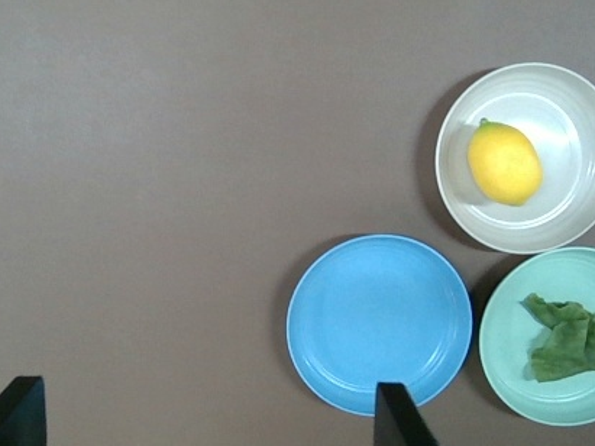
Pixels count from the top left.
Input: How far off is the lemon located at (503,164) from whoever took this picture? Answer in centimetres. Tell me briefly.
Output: The lemon located at (503,164) appears at a camera distance of 56.5 centimetres.
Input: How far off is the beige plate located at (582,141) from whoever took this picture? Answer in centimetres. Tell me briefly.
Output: The beige plate located at (582,141) appears at a camera distance of 61.2 centimetres.
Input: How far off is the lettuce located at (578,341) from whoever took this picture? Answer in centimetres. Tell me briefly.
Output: The lettuce located at (578,341) appears at a camera distance of 62.6 centimetres.
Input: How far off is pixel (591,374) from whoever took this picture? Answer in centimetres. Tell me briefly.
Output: Pixel (591,374) appears at a camera distance of 65.1 centimetres.
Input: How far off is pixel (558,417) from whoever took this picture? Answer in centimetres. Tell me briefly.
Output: Pixel (558,417) appears at a camera distance of 64.6 centimetres.
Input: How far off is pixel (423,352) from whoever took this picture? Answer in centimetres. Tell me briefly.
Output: Pixel (423,352) appears at a camera distance of 63.3 centimetres.
